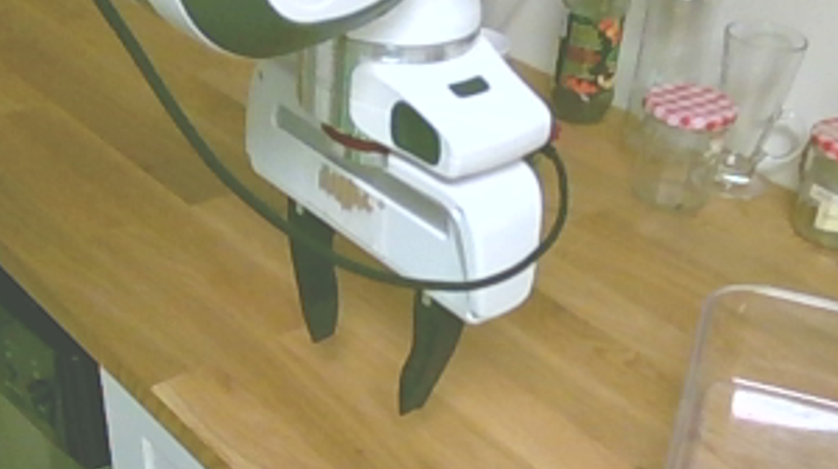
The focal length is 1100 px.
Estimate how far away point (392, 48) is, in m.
0.495
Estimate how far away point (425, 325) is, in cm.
58.6
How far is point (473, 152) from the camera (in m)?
0.489
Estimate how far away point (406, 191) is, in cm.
54.8
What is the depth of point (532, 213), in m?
0.528
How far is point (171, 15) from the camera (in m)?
0.434
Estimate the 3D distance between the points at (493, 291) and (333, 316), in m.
0.175
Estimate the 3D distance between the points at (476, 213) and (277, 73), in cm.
16.0
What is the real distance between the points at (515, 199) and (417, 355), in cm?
12.2
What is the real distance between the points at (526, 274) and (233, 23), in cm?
19.4
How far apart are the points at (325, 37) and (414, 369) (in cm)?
22.0
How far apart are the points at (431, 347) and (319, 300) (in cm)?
9.9
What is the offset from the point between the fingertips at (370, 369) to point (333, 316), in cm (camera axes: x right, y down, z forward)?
-2.4, -3.3, 1.4
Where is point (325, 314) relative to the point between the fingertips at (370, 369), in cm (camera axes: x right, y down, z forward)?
-2.8, -3.4, 0.7
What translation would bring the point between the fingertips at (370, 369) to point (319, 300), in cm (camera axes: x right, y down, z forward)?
-3.0, -4.2, -0.3
